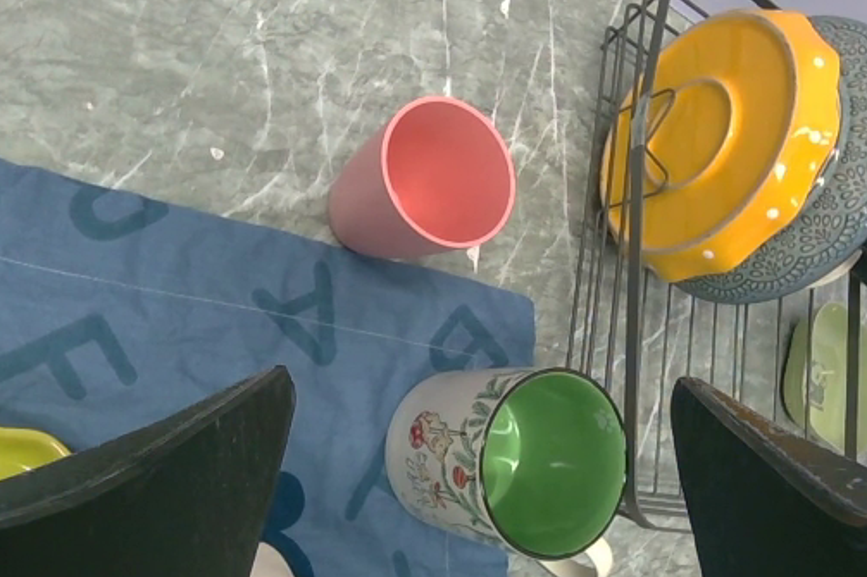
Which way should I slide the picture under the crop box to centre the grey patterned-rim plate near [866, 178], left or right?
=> left
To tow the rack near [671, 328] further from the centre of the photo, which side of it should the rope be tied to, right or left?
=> right
